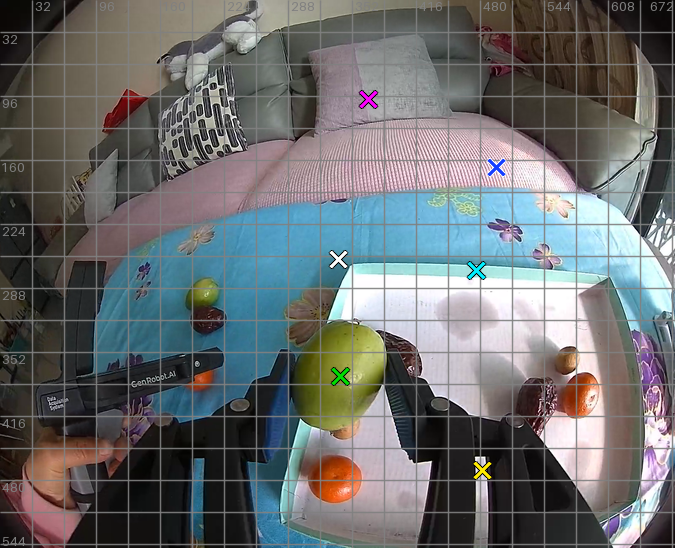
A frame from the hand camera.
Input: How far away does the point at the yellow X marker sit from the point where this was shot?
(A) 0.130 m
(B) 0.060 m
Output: A
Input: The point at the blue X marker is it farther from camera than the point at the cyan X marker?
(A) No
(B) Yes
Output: B
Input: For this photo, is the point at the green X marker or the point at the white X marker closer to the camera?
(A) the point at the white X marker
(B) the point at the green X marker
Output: B
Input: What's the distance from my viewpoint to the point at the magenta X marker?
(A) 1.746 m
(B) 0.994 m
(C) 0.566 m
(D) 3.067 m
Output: C
